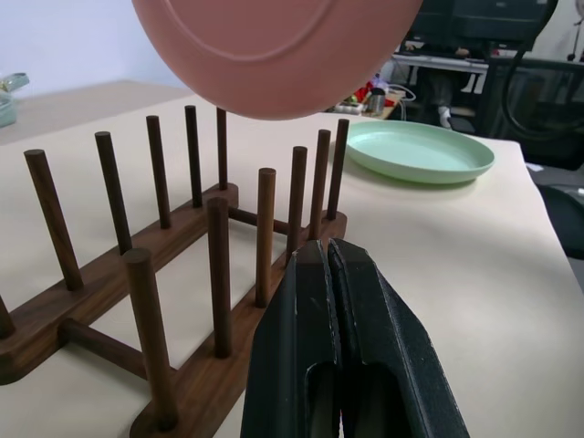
What distance is the green plate at column 421, row 151 from the camera at?
Answer:
about 48.1 cm
What distance is the surface at column 23, row 83 from the camera at?
Answer:
about 59.5 cm
What distance is the pegs at column 219, row 275 from the camera at?
Answer:
about 14.8 cm
What distance is the surface at column 202, row 242 from the camera at?
Answer:
about 27.5 cm
What distance is the surface at column 5, row 323 from the camera at?
Answer:
about 17.0 cm
What distance is the surface at column 475, row 231 from the camera at?
Answer:
about 31.4 cm
Any idea how far the surface at column 119, row 262 is from the green plate at column 421, row 151?
Answer:
about 39.8 cm
